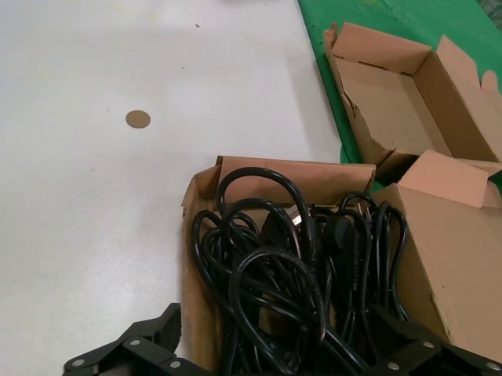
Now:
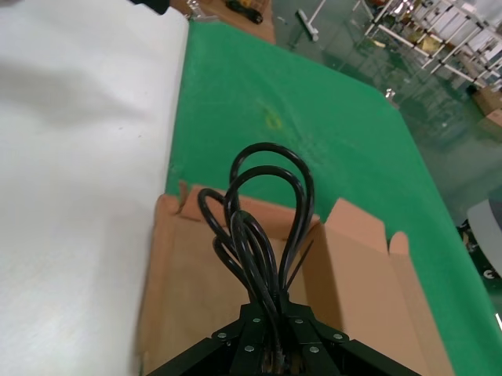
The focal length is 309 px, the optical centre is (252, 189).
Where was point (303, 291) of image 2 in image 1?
[424, 104]
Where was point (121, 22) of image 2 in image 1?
out of view
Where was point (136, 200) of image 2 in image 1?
[296, 47]
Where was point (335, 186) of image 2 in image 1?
[428, 42]
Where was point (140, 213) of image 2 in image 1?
[302, 54]
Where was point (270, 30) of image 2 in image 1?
out of view
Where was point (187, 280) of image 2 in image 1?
[348, 90]
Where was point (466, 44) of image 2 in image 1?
out of view
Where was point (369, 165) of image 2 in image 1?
[451, 29]
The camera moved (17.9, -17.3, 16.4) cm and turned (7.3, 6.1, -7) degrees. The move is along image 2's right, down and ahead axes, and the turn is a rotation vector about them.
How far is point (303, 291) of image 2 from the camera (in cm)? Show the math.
Match in image 1: (424, 104)
Lens distortion: small
With the camera's turn undone = (424, 104) rotated by (-7.3, -6.1, 7) degrees = (386, 166)
Shift in y = 166 - 291 = -125 px
Pixels from centre = 166 - 189 = -23 px
Depth = (focal length · move down - pixels from centre · move ahead) / shift = (309 · (-17.3) - (-23) · 16.4) / (-125) = (-5345.7 - (-377.2)) / (-125) = -4968.5 / (-125) = 39.7 cm
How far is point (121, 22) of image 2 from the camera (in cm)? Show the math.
Match in image 1: out of view, so can't triangulate
Depth by eye ≈ 55.1 cm
